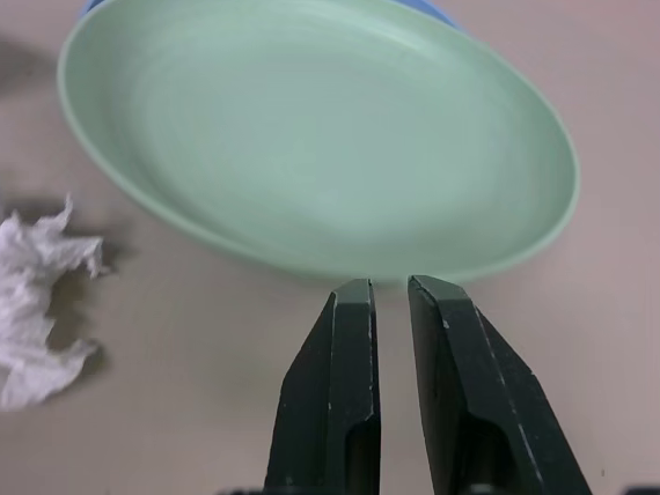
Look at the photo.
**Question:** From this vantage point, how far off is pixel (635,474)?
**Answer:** It's about 15.9 cm away.

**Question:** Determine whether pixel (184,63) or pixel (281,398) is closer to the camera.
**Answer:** The nearer one is pixel (281,398).

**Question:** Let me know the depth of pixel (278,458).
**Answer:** Estimated at 6.0 cm.

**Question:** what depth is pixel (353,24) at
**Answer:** Roughly 24.4 cm from the viewpoint.

